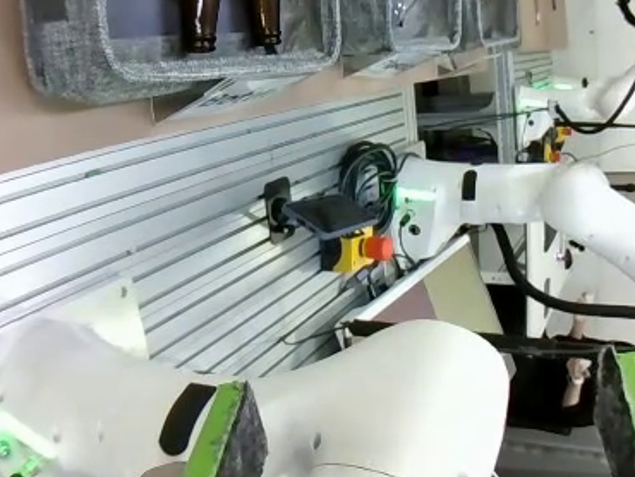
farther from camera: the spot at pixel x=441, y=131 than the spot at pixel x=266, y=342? Yes.
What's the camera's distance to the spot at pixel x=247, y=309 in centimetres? Approximately 81.5 cm.
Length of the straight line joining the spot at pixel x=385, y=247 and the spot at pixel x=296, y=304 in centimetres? Approximately 16.0 cm.
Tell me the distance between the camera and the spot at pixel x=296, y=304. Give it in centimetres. Approximately 91.3 cm.
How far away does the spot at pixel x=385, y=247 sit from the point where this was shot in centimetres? Approximately 93.9 cm.
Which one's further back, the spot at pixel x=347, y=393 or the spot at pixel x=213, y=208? The spot at pixel x=213, y=208.
